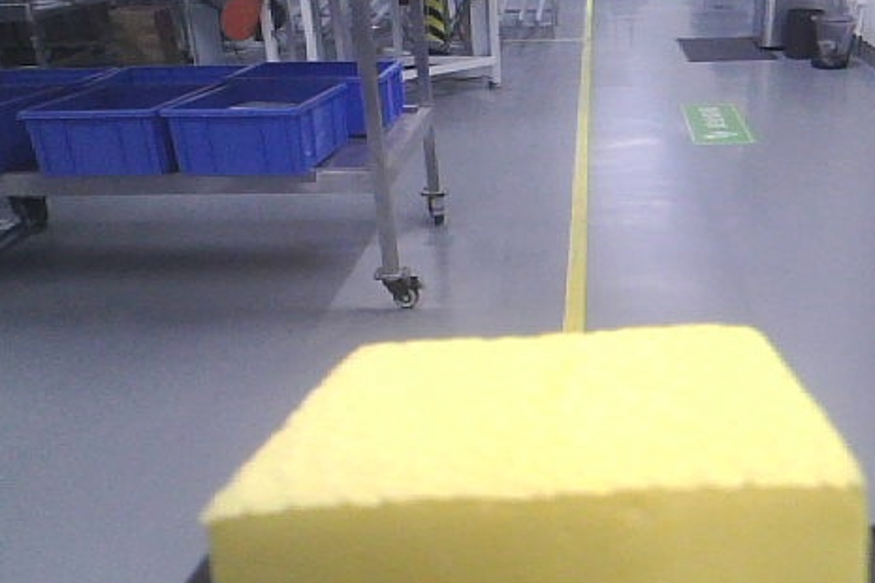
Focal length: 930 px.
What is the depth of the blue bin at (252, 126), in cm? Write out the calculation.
Actual span ≈ 44.5 cm
Opposite edges: (170, 126), (345, 126)
Apparent span = 345 − 170 = 175 px
Depth = focal length × actual span ÷ apparent span = 930 × 44.5 ÷ 175 = 236.5 cm
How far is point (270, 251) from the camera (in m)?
2.949
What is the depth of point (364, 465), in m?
0.079
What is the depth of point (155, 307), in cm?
260.4
